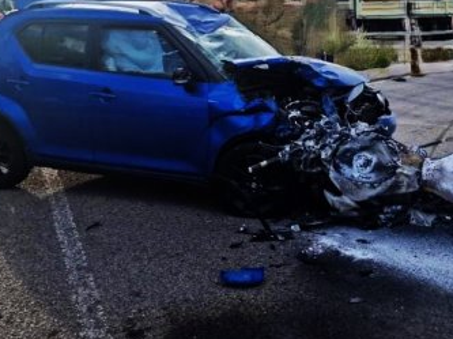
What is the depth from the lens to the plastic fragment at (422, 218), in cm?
515.0
